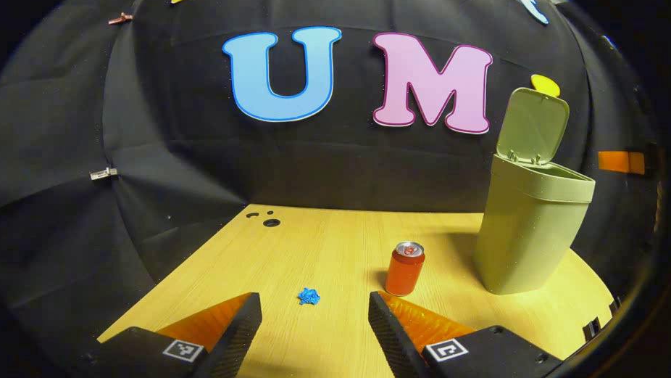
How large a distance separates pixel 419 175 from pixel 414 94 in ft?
0.891

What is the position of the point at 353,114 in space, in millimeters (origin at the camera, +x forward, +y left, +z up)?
(612, -53, 232)

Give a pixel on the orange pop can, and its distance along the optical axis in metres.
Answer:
(404, 268), 0.371 metres

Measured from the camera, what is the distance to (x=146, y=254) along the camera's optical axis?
1.897ft

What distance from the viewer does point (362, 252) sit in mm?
545

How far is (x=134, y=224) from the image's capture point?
1.802ft

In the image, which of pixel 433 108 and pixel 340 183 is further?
pixel 340 183

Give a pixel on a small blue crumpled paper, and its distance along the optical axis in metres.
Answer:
[309, 297], 0.381 metres

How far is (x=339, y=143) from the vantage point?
0.657 meters

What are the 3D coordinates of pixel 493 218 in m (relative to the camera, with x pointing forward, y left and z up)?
(0.401, -0.335, -0.066)

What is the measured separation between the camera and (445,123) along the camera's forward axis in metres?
0.580

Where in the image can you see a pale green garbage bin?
(530, 233)

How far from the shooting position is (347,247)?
22.46 inches

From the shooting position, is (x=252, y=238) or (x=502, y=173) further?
(x=252, y=238)

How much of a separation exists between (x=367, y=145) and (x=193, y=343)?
25.27 inches

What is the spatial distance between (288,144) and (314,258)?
15.03 inches

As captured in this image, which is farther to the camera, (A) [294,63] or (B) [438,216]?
(B) [438,216]

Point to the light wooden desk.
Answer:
(323, 375)

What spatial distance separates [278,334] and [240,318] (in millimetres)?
264

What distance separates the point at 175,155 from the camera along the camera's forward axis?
26.92 inches

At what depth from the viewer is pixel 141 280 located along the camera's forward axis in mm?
532
